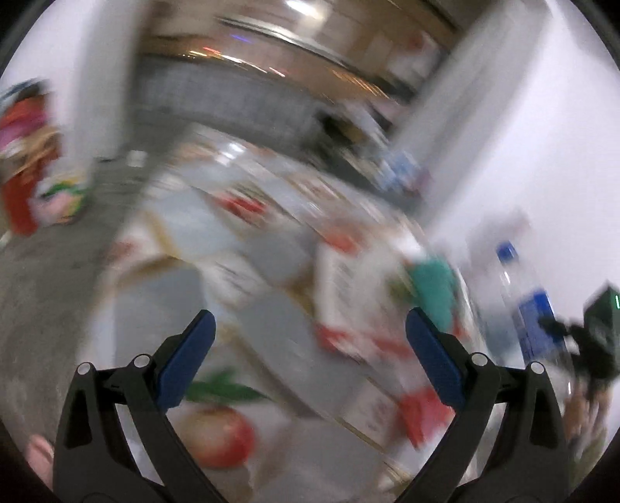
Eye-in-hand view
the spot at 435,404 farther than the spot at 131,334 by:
4.8 cm
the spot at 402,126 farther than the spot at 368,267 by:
108.4 cm
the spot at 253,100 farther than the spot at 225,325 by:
170.1 cm
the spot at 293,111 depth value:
207.7 cm
